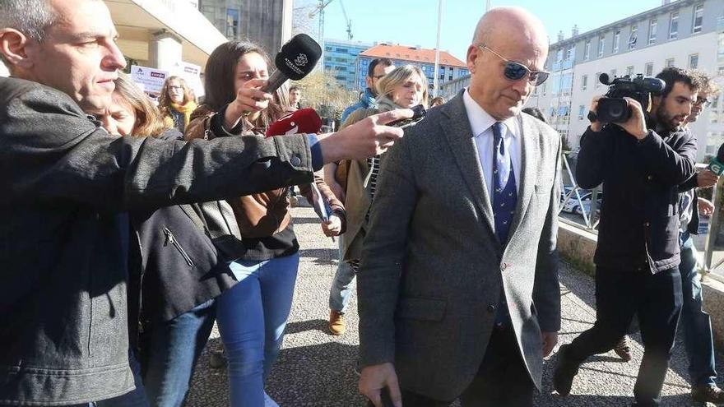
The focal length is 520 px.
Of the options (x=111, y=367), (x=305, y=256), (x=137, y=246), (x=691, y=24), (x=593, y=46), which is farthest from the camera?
(x=593, y=46)

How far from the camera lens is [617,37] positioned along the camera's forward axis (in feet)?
172

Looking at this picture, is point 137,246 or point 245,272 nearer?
point 137,246

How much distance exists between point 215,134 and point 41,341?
118 cm

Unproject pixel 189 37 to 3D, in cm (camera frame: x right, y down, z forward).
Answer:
(-497, -479, 1488)

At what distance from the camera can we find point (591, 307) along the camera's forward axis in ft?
16.1

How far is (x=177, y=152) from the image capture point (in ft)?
4.01

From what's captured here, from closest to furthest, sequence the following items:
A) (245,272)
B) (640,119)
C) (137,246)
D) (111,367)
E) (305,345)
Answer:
(111,367) → (137,246) → (245,272) → (640,119) → (305,345)

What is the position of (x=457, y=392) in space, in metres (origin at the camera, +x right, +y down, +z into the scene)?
(0.33, 0.65, 1.78)

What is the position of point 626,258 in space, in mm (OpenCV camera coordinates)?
(1516, 316, 2957)

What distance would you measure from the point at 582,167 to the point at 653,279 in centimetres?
75

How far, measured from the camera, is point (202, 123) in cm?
225

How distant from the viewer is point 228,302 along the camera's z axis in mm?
2178

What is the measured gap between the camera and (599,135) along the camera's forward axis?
2967 millimetres

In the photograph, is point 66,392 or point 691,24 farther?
point 691,24

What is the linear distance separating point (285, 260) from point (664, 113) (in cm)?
246

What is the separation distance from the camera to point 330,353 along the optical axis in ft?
12.1

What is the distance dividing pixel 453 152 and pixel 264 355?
1.42 meters

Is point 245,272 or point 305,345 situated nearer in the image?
point 245,272

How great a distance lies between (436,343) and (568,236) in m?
5.31

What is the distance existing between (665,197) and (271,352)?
234 cm

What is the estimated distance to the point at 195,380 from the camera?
3.26 metres

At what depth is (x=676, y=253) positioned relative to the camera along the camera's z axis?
300 centimetres
